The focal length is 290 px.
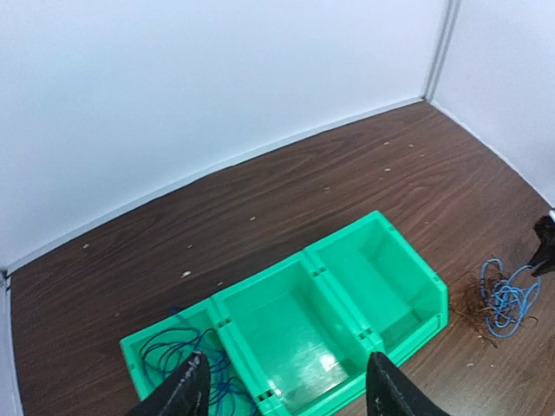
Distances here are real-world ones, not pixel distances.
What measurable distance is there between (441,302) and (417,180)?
0.937 feet

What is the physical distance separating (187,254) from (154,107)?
240 mm

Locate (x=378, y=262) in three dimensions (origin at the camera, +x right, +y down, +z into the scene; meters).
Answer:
(0.137, 0.067, 0.410)

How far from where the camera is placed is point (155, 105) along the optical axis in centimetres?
41.1

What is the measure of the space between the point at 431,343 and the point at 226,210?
0.381m

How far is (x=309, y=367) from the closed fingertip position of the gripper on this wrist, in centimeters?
27.6

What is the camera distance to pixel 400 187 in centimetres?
51.8

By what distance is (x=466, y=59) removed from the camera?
1.967 ft

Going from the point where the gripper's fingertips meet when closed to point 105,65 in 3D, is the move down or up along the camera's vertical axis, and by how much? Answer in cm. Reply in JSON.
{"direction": "up", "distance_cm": 26.6}

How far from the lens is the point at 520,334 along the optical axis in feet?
1.094

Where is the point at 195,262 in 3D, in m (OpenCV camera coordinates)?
(-0.135, 0.069, 0.426)

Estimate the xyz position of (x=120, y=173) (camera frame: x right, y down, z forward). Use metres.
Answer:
(-0.291, -0.076, 0.457)

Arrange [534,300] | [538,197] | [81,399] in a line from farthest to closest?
[538,197] > [534,300] > [81,399]

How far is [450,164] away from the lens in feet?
1.852

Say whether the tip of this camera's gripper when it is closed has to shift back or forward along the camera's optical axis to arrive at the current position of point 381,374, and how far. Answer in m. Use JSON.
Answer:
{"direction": "back", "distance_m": 0.017}

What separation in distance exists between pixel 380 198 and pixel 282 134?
246 millimetres

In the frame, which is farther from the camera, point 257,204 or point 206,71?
point 257,204

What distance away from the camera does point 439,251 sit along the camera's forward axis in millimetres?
433

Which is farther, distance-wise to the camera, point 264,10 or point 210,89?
point 210,89

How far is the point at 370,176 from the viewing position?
0.535m

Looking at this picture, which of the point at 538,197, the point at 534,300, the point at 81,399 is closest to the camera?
the point at 81,399

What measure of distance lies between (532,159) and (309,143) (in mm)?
579

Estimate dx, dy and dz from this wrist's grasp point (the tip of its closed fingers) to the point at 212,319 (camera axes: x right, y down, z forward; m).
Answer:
(-0.079, 0.057, 0.202)

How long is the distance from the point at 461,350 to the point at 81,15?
68.7cm

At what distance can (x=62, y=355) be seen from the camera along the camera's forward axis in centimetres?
31.9

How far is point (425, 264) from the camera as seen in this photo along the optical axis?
1.091ft
